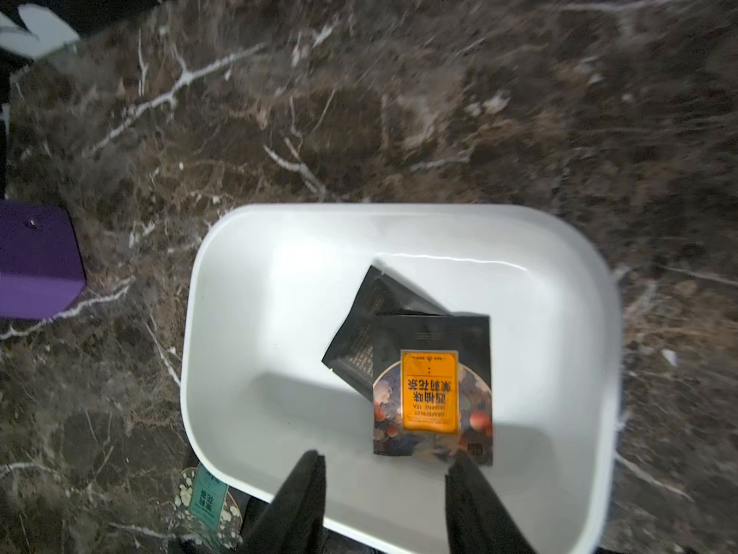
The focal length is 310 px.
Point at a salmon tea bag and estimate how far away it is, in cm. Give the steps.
Location: (433, 397)
Edge pixels: (372, 392), (491, 388)
Size in the image = sqrt((491 - 372)^2 + (392 - 388)^2) = 119 px
Real size ≈ 7.6 cm
Distance = focal length * real size / size in the image = 310 * 7.6 / 119 = 19.8 cm
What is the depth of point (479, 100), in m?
0.212
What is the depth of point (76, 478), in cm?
35.2
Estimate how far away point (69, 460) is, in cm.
35.7
